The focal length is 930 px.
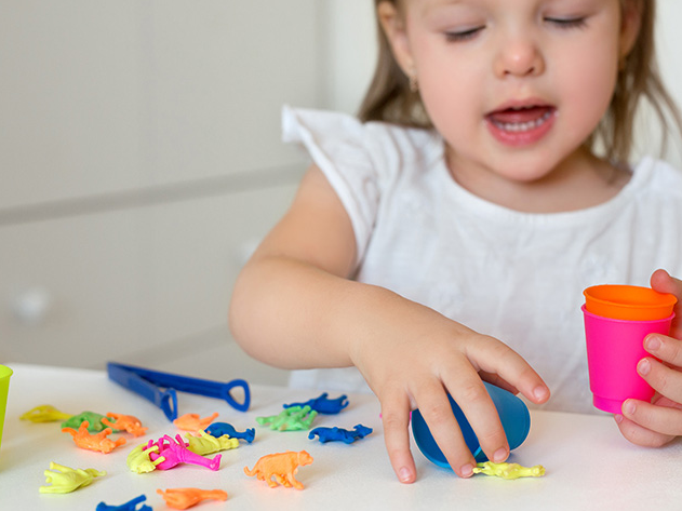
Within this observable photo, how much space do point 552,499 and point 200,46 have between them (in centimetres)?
161

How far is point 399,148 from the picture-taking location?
1214mm

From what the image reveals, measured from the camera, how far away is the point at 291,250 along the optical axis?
1.01 m

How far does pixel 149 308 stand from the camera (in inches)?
75.1

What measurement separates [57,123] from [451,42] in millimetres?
860

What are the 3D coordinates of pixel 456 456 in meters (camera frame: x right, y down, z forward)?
(0.07, 0.12, 0.57)

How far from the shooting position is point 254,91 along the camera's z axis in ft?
6.99

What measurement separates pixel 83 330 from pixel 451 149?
85cm

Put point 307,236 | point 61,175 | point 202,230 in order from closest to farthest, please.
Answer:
point 307,236 → point 61,175 → point 202,230

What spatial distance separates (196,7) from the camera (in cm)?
195

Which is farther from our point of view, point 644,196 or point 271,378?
point 271,378

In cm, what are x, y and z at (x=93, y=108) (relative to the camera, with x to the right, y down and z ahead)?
(-45, -27, 172)

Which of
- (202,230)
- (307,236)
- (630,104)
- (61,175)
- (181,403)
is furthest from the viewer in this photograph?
(202,230)

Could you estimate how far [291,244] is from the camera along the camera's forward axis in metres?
1.02

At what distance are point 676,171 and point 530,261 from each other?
26cm

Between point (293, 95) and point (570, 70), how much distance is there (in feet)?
4.30

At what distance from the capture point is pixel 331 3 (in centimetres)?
237

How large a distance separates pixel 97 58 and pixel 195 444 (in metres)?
1.26

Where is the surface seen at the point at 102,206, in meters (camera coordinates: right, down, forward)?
(-0.45, -0.09, 1.77)

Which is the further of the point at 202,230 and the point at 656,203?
the point at 202,230

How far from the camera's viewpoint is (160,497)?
547mm

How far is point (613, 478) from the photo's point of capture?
0.57m

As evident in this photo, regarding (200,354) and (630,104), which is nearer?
(630,104)
